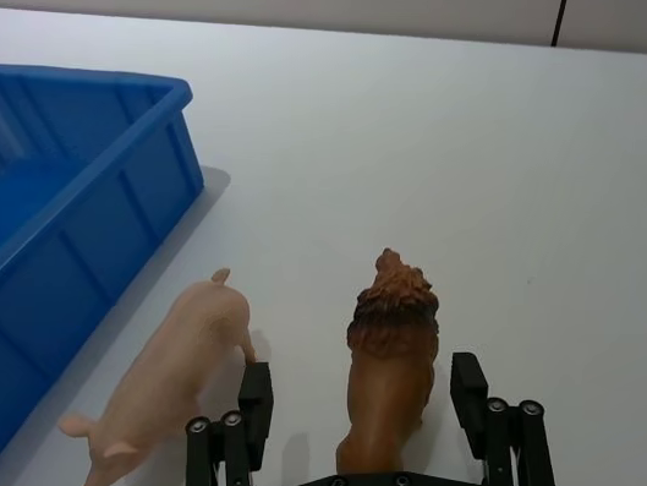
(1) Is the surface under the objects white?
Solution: Yes, it is.
(2) Is the box at [105, 187] nearer the camera than the pig at [173, 380], or is it the reverse?
Solution: The pig is nearer.
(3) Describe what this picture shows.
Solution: A toy lion sits between the black fingers of a gripper on a white surface, with a pink toy pig and a blue plastic bin to the left.
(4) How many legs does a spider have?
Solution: A spider has eight legs.
(5) How far into the scene is the table at [570, 164], counting from the camera? A rough figure will do.
Solution: Roughly 12 in.
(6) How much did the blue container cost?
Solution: Can't tell from the photo.
